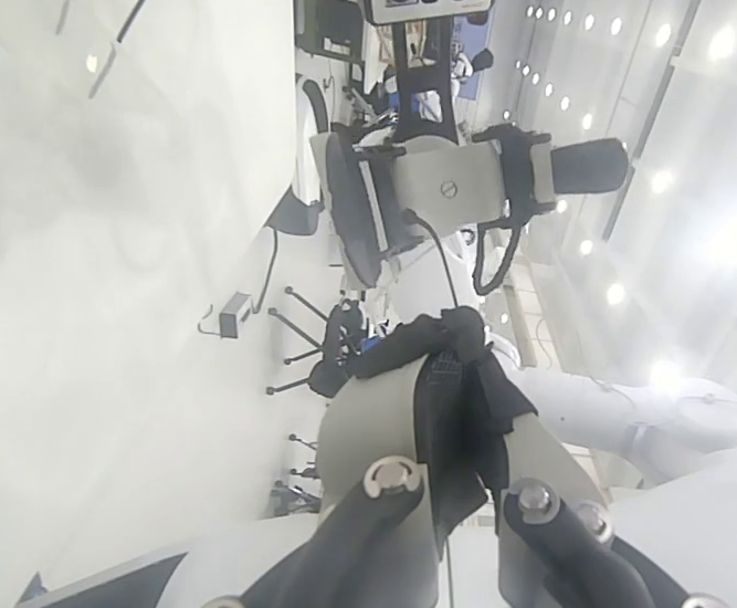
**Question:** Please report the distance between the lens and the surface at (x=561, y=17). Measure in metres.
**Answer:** 6.031

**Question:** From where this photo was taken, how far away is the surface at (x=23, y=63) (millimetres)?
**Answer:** 250

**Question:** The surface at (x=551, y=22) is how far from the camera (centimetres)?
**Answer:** 605.5

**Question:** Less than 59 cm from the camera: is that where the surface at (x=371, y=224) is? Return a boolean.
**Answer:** true

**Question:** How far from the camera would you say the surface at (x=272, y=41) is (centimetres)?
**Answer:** 58.1

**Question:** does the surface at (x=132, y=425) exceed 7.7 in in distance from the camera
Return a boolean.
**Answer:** true

